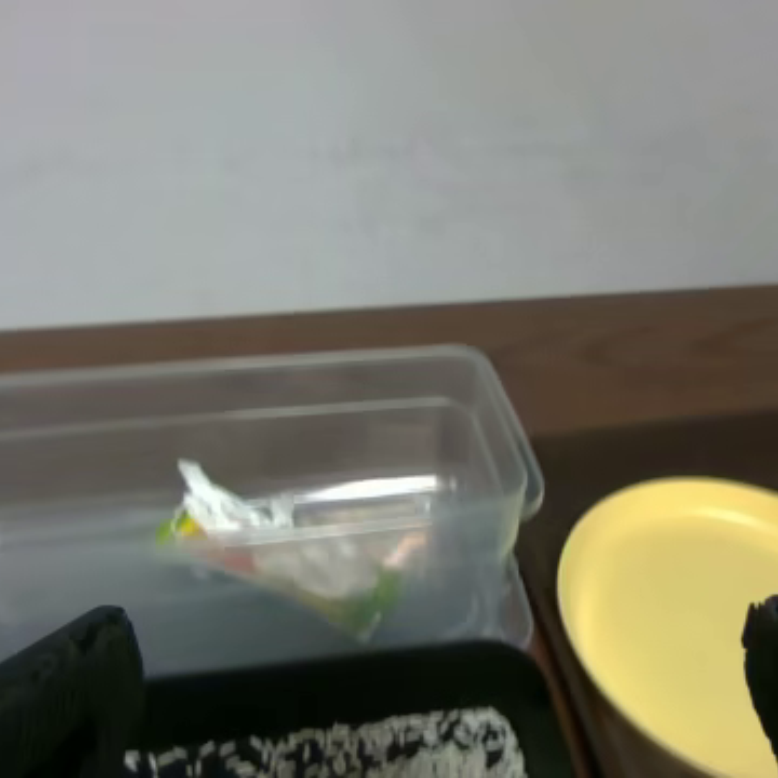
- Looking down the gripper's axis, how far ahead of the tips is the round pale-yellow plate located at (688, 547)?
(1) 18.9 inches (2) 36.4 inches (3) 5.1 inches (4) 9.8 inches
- 4
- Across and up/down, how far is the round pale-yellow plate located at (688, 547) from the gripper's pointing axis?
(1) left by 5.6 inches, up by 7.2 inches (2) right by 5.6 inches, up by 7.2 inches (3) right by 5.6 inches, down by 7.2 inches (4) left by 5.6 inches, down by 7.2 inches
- 3
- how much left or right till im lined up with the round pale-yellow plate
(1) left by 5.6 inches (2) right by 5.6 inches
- 2
